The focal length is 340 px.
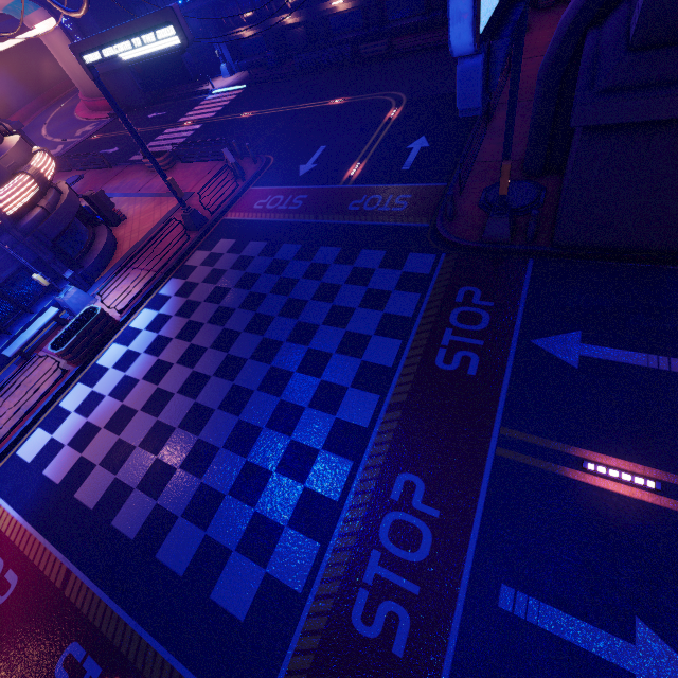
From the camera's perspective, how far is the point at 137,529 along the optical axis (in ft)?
28.0

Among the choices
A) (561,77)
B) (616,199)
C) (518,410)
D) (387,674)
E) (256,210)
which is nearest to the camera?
(387,674)

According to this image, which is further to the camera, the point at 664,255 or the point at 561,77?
the point at 561,77

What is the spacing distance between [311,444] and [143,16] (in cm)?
1270

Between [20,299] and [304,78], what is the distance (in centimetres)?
2561

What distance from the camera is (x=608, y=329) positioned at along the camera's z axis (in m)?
8.27

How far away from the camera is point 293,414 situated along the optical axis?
9.26 meters

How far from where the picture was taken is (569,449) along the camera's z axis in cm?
700

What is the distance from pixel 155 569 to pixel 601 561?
9.12 m

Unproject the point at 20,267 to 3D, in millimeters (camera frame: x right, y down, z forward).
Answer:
(-13470, -3026, 14344)

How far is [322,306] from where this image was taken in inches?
450

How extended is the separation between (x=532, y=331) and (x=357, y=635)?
25.5 feet

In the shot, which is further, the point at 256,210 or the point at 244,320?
the point at 256,210

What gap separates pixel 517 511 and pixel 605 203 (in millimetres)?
7714

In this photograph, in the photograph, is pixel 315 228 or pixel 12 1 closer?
pixel 315 228

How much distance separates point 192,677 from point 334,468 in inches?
181

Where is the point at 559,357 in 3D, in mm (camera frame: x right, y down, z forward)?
(5340, 448, 8195)

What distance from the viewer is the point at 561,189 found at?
10914 millimetres

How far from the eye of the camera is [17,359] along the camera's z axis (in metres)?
14.1

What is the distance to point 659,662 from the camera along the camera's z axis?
16.6ft

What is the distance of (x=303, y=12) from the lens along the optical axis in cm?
2784

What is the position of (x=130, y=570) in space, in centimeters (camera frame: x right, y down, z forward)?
(-489, 544, 796)

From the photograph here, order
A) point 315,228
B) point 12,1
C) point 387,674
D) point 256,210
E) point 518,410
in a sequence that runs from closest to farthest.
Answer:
1. point 387,674
2. point 518,410
3. point 315,228
4. point 256,210
5. point 12,1
